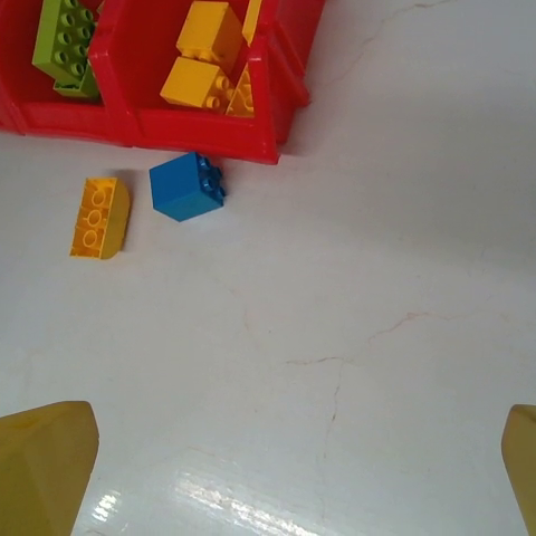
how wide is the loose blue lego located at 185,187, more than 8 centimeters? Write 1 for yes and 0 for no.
0
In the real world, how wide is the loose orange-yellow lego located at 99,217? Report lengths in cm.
4.0 centimeters
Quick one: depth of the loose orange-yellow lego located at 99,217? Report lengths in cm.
33.0 centimeters
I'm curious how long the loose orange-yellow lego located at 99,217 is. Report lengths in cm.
6.3 centimeters
